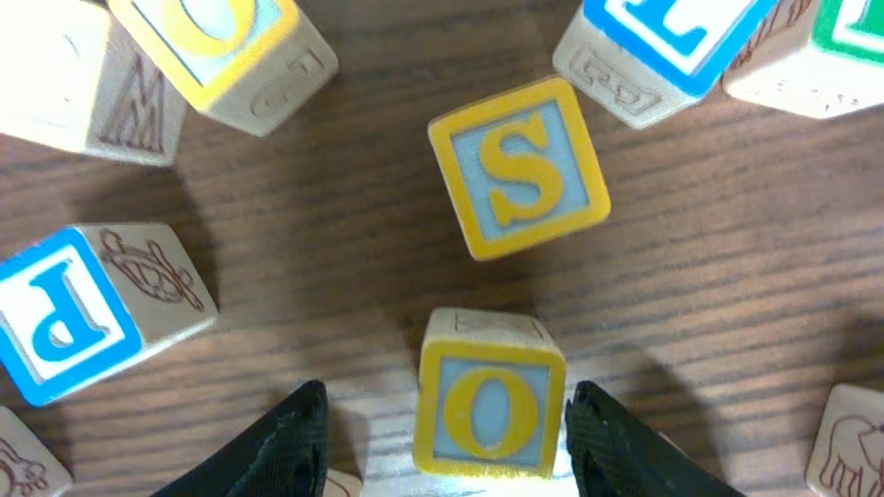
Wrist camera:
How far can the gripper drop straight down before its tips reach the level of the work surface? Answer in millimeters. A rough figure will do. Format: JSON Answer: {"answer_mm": 28}
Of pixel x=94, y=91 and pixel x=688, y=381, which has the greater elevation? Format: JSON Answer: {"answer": "pixel x=94, y=91"}
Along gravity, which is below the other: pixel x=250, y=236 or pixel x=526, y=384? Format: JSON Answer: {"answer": "pixel x=250, y=236"}
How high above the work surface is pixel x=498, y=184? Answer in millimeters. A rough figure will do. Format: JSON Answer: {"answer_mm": 30}
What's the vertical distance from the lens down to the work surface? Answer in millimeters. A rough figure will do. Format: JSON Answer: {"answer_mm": 120}
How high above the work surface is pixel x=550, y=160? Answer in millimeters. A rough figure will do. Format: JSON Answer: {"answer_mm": 30}
